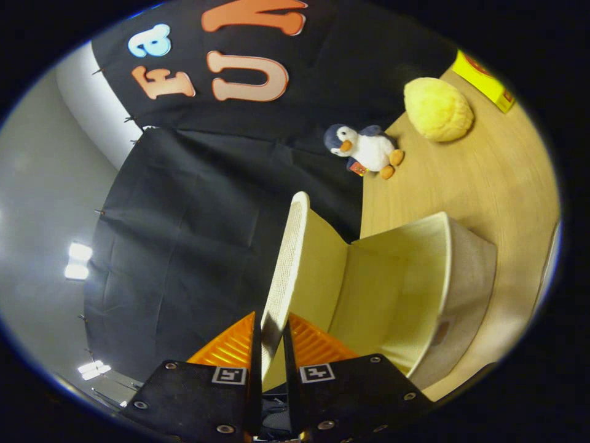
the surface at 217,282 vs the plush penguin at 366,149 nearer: The plush penguin at 366,149.
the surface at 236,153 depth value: 98 centimeters.
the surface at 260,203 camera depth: 98 centimeters.
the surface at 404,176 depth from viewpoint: 48 centimeters.
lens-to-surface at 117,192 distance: 83 centimeters.
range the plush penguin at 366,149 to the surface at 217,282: 86 centimeters.
